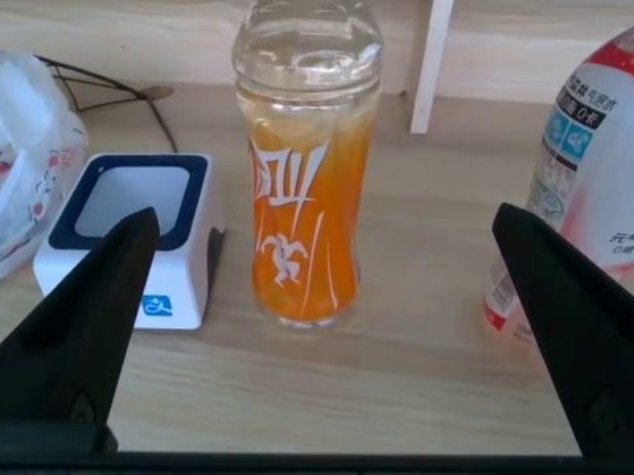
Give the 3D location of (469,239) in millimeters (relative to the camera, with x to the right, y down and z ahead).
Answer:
(118, 2, 342)

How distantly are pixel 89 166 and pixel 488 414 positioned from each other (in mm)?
298

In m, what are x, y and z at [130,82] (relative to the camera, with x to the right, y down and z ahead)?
(-0.256, -0.213, 0.581)

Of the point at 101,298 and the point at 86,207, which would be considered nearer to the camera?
the point at 101,298

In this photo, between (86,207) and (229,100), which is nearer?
(86,207)

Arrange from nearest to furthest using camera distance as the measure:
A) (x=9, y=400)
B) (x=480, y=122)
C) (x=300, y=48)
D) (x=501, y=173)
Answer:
(x=9, y=400)
(x=300, y=48)
(x=501, y=173)
(x=480, y=122)

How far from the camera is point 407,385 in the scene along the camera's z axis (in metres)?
0.251

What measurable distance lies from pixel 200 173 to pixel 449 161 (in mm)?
245

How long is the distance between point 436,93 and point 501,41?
8.3cm

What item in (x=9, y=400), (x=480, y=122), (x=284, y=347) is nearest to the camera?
(x=9, y=400)

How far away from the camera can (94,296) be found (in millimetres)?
85

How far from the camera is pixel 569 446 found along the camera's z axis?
22.6 cm

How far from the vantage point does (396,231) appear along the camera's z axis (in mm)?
348

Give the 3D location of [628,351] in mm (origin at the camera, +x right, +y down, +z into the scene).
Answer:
(54, 20, 78)

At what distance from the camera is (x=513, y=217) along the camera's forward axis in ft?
0.385

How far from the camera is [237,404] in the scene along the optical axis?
24.0 cm

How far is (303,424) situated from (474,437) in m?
0.090

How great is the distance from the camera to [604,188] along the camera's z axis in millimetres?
173

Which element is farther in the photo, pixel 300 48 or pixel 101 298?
pixel 300 48

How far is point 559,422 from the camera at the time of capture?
0.237 meters

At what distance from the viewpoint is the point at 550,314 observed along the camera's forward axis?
0.098 metres

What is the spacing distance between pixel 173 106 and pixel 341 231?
0.382 metres

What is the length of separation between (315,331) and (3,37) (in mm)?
613
